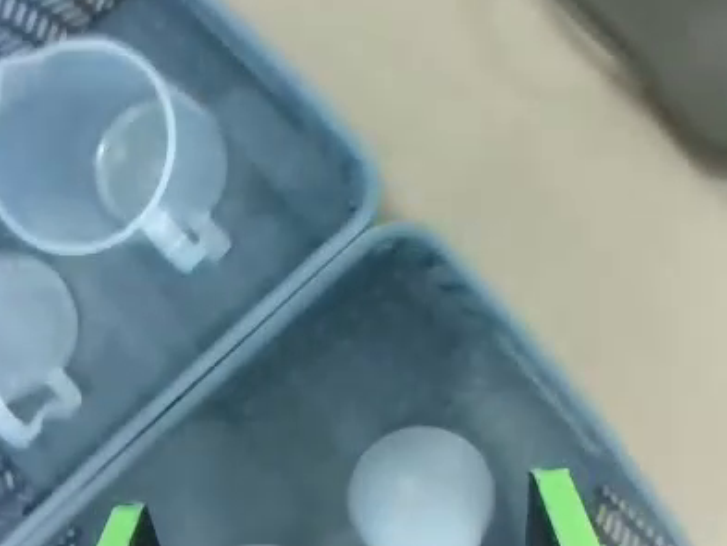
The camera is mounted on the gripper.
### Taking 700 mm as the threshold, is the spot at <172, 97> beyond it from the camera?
Nope.

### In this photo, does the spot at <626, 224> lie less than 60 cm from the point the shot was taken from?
Yep.

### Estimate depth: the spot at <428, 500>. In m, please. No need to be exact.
0.31 m.

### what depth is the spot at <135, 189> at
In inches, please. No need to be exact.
15 in.

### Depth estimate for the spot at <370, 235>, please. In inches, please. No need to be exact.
10 in.

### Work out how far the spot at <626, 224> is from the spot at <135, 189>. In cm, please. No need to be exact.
29 cm.

